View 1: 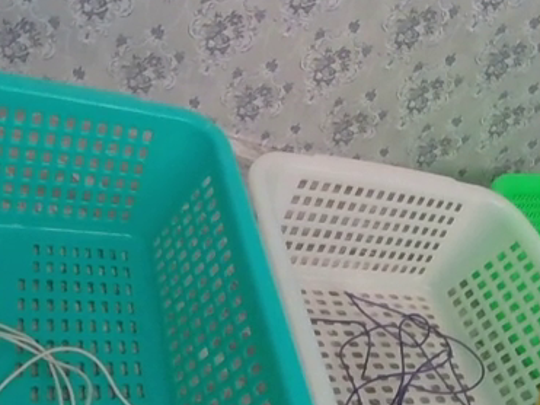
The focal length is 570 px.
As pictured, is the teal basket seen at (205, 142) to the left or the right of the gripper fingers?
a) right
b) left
b
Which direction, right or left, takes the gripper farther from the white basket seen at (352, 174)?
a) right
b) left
b
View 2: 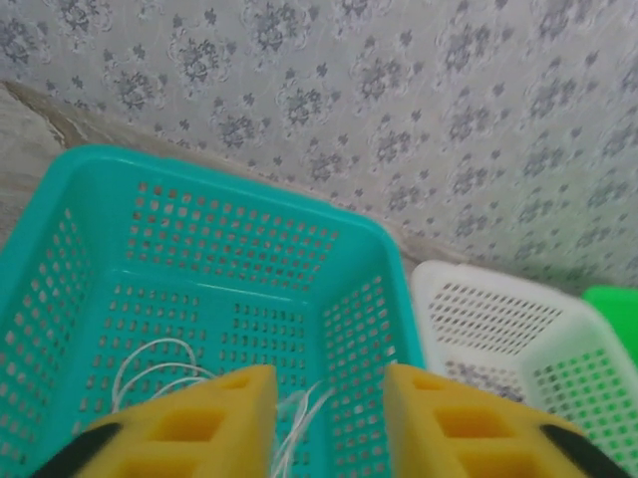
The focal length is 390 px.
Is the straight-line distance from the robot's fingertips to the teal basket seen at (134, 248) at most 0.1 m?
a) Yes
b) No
b
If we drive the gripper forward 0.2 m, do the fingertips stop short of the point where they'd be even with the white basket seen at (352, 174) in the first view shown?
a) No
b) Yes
b
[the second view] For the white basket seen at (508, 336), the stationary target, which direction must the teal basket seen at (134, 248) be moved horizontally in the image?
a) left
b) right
b
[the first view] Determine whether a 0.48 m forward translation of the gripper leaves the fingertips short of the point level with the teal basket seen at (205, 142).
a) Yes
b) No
b
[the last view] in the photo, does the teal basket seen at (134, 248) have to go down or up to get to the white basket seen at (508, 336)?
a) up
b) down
b
